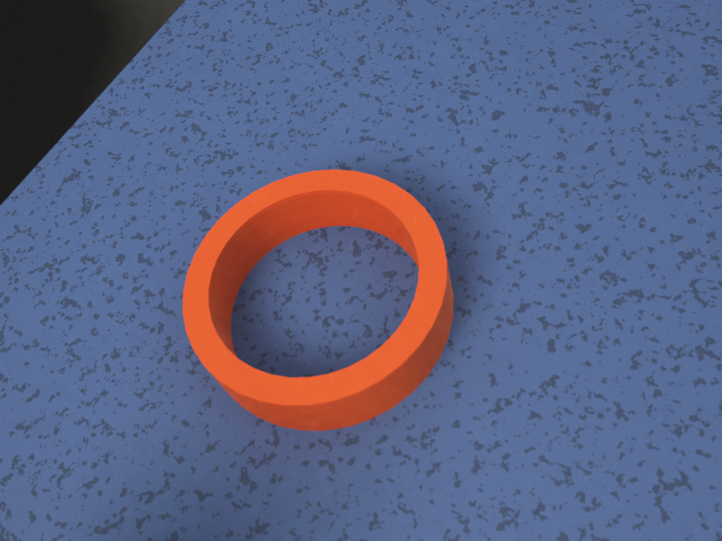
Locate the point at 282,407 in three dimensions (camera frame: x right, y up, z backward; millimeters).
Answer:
(-26, -45, -256)

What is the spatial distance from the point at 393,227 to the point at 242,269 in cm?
6.2

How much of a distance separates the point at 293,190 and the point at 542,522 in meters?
0.15

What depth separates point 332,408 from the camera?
25.6 centimetres

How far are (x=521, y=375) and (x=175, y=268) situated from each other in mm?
145

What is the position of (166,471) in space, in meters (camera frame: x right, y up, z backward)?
(-0.068, -0.070, -0.275)

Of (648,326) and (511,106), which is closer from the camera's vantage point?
(648,326)

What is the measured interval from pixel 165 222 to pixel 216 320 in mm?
72

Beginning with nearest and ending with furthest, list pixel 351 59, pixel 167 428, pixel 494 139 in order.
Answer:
1. pixel 167 428
2. pixel 494 139
3. pixel 351 59

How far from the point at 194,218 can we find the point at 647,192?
0.18 m

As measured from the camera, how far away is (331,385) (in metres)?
0.25

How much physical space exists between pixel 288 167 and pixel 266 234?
1.67 inches

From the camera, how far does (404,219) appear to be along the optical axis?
0.28m

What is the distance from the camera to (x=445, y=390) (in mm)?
271

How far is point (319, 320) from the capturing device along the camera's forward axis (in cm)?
29.5

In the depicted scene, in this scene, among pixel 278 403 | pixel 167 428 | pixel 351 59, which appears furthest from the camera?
pixel 351 59

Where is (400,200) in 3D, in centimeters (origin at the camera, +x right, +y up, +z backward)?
(1.4, 2.5, -28.6)

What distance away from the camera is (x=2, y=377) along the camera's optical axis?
30.9 cm

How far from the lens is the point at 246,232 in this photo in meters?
0.30

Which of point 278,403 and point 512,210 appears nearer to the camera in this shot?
point 278,403

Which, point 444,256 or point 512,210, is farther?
point 512,210

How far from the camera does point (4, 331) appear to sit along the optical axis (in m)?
0.32

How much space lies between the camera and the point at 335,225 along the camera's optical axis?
316 millimetres
